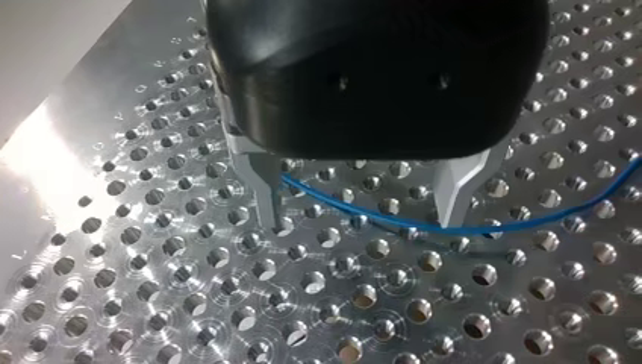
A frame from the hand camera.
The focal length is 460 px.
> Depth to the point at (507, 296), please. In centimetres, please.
16.5 cm
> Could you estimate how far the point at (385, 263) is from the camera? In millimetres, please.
176 mm
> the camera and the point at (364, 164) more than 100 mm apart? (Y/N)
Y
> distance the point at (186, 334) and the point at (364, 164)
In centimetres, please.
9.9 cm
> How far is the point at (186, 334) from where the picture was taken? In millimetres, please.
168 mm
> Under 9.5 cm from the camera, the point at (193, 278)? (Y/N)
N
